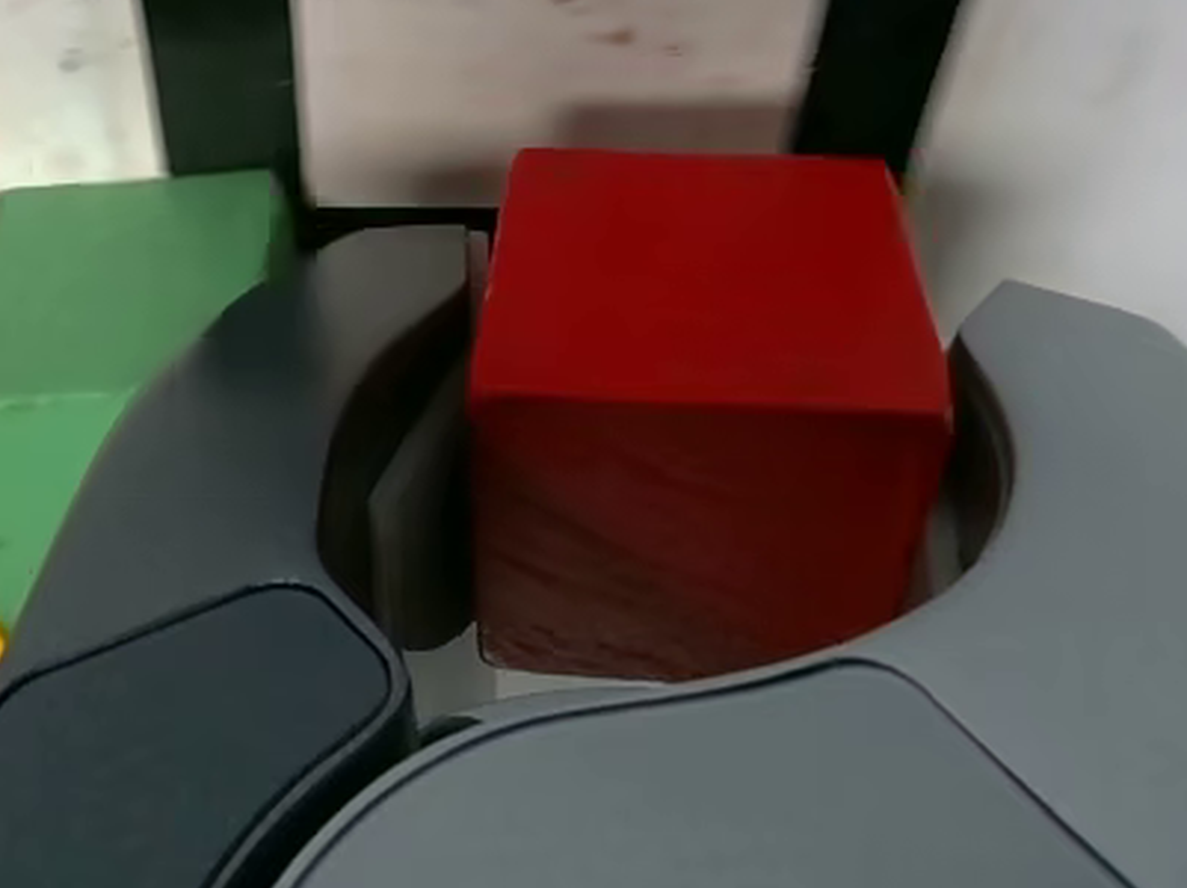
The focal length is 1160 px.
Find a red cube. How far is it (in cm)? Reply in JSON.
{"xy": [708, 404], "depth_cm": 9.3}
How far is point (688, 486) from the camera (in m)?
0.098
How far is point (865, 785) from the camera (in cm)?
5.8
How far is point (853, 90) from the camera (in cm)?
14.2
